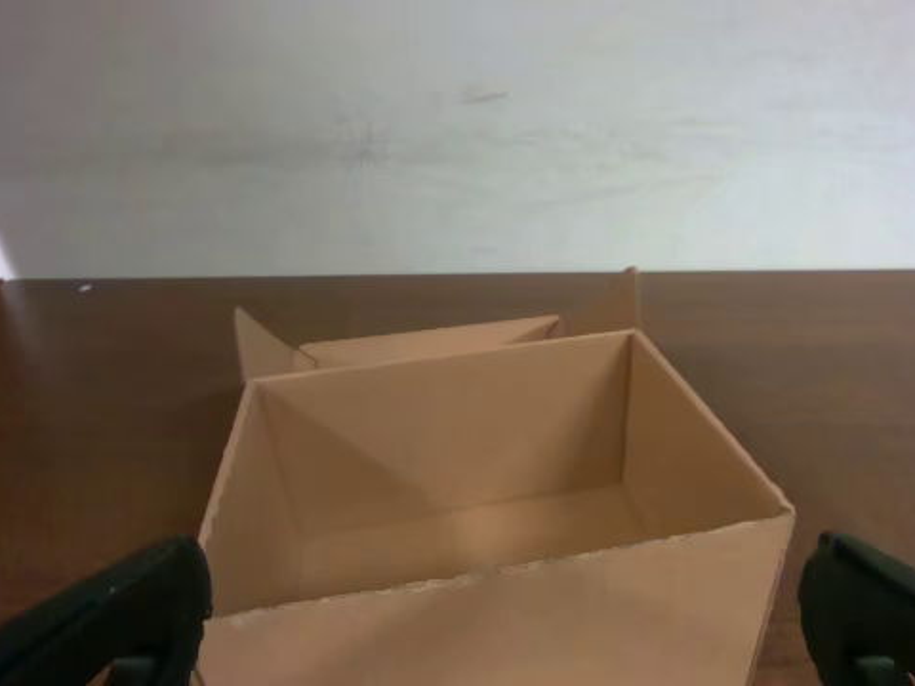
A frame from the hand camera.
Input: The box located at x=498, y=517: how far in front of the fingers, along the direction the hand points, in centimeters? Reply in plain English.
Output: Depth-wise, along the approach, the box located at x=498, y=517 lies in front of the fingers by 19.2 centimeters.
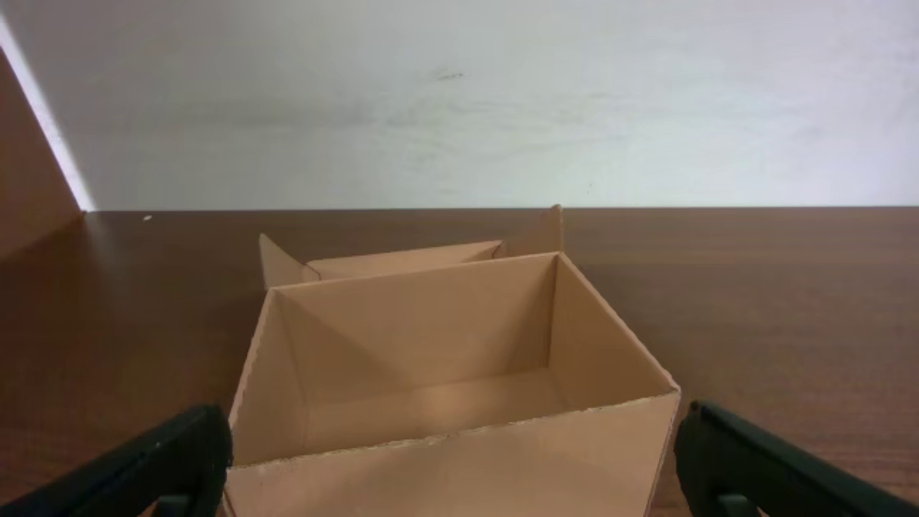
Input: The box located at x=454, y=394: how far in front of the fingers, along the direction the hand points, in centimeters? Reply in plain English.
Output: Depth-wise, along the approach, the box located at x=454, y=394 lies in front of the fingers by 19.1 centimeters.
